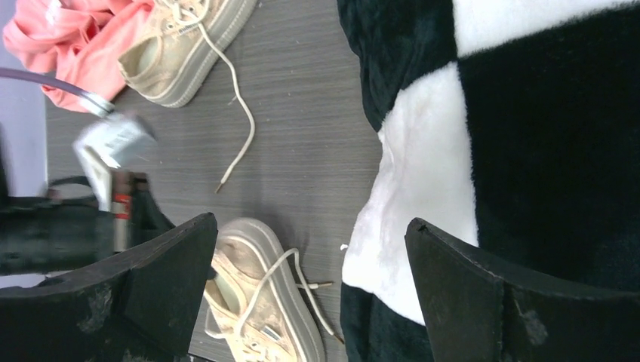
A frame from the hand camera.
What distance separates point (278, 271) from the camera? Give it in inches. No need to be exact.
It's roughly 14 in from the lens.
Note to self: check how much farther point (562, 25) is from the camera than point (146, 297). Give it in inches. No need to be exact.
Around 2 in, I think.
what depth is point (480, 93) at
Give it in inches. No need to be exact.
I'd estimate 6 in.
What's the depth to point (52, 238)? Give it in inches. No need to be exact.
It's about 9 in away.
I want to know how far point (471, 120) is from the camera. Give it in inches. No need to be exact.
It's 6 in away.
